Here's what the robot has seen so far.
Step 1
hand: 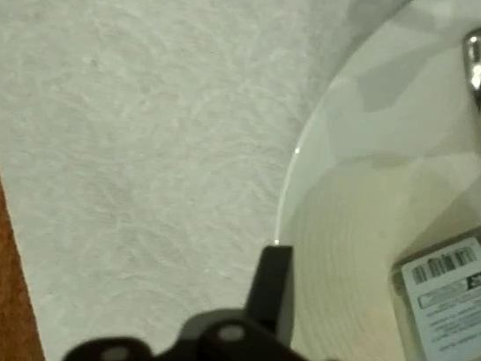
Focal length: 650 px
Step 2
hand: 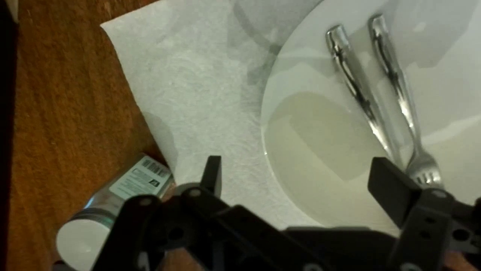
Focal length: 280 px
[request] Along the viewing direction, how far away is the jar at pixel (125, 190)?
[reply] I'd estimate 20.8 cm.
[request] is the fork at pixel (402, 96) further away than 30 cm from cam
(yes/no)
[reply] no
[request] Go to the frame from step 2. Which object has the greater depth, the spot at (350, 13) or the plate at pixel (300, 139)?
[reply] The more distant is the plate at pixel (300, 139).
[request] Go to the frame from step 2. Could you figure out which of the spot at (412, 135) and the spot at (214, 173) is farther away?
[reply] That would be the spot at (412, 135).
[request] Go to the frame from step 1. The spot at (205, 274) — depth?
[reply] Roughly 26.6 cm from the viewpoint.
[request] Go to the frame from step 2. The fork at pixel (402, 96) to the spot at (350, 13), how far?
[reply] Just about 8.1 cm.
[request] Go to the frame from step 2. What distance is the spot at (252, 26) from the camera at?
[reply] 22.9 cm or so.
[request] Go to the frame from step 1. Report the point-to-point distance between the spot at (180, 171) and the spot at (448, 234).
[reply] roughly 10.6 cm
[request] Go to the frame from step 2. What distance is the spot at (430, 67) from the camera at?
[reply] Around 22.8 cm.
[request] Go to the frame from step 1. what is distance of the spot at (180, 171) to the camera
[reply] About 25.4 cm from the camera.
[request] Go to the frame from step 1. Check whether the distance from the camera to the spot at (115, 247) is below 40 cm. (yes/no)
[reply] yes
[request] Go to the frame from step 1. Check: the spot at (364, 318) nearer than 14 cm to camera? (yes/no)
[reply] no
